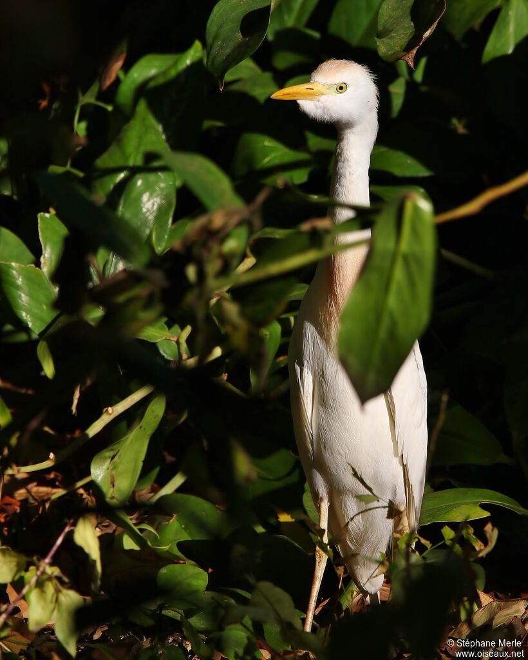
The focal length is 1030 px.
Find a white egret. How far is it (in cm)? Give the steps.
Location: (327, 381)
Opposite edges: (335, 60), (370, 599)
Apparent size = sqrt((370 - 335)**2 + (599 - 60)**2) = 540 px
Real size ~ 44.0 cm
Depth = focal length * real size / apparent size = 1030 * 44.0 / 540 = 83.9 cm
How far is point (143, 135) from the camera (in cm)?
93.2
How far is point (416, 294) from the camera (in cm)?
46.9
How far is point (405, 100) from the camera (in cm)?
100.8
